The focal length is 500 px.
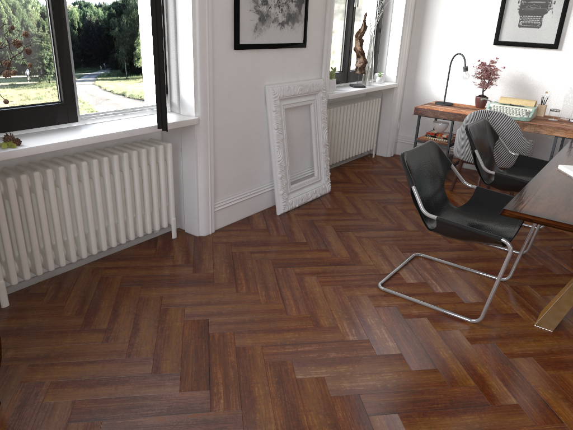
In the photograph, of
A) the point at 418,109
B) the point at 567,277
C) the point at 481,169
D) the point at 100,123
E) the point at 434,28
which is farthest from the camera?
the point at 434,28

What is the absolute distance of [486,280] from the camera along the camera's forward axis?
3323 mm

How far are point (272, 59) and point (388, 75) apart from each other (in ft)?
7.98

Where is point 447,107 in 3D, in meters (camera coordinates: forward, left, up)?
(5.31, -1.72, 1.26)

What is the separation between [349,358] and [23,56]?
235cm

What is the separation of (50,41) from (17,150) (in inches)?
28.4

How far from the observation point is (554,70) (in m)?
5.11

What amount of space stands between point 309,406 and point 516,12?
4.81 metres

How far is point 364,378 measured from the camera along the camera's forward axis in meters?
2.36

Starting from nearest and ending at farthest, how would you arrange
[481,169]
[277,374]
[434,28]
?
1. [277,374]
2. [481,169]
3. [434,28]

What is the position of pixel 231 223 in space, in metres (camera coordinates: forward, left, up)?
(4.03, 0.45, 0.02)

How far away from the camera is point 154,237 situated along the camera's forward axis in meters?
3.72

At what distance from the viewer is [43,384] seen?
2230 millimetres

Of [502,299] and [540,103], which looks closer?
[502,299]

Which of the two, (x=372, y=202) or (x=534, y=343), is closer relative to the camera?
(x=534, y=343)

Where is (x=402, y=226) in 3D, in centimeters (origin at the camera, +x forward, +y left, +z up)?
(414, -97, -1)

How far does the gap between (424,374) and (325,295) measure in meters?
0.82

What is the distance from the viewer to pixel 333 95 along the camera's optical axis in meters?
4.75

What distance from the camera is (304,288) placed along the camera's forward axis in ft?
10.2

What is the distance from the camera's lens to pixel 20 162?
2.91 metres

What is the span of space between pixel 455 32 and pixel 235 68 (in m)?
3.17

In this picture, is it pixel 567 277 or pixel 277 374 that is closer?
pixel 277 374

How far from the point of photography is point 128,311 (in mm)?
2797
